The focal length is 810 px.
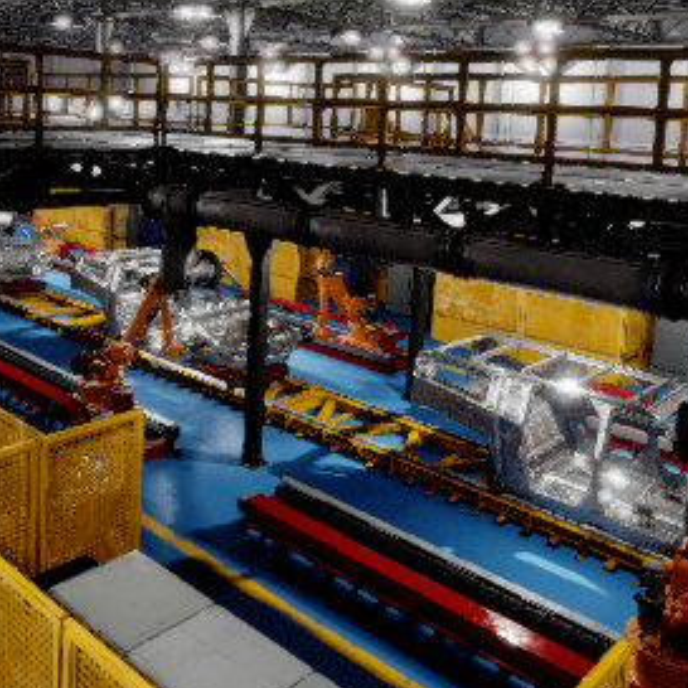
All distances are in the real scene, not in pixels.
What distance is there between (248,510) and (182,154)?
5104 mm

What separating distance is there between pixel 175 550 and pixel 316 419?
3727 millimetres

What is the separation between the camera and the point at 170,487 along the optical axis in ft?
35.0

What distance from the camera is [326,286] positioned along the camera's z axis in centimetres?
1476

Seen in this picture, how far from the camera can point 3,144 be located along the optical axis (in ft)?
33.6

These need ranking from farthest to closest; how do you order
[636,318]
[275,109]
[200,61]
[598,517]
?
[275,109] > [636,318] > [200,61] > [598,517]

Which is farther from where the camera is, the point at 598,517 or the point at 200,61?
the point at 200,61

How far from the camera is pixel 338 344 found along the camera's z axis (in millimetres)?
16042

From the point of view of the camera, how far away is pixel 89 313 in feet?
58.1

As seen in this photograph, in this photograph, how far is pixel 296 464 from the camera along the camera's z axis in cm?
1163

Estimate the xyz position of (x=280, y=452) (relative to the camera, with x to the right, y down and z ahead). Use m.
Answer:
(-0.96, 1.42, 11.98)

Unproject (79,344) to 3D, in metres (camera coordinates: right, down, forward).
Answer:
(-5.35, -0.07, 16.00)

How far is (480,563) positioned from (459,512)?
1.11m

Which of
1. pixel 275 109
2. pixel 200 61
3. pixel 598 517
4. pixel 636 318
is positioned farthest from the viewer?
pixel 275 109

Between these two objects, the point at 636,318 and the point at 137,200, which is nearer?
the point at 137,200

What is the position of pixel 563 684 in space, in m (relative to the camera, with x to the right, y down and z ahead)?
(1.64, 2.53, 7.21)

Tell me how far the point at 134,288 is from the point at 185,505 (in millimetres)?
7311

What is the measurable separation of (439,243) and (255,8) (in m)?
18.4

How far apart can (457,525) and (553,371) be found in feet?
8.35

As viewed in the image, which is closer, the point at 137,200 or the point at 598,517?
the point at 598,517

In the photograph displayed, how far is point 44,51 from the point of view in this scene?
9.67 m

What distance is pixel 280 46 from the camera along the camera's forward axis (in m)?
42.7

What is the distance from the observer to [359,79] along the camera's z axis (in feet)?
45.3
